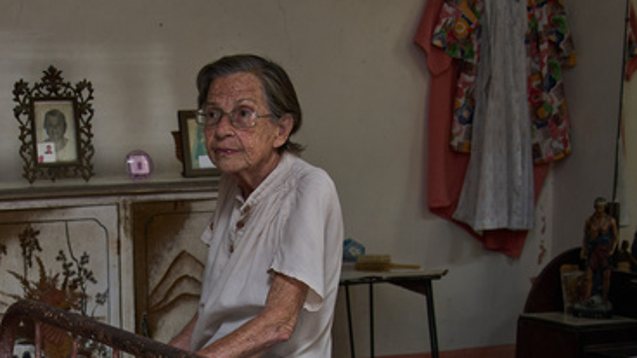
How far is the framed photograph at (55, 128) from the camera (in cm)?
410.0
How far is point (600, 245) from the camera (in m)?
4.652
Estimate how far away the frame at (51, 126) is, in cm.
410.0
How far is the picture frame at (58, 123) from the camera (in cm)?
410.0
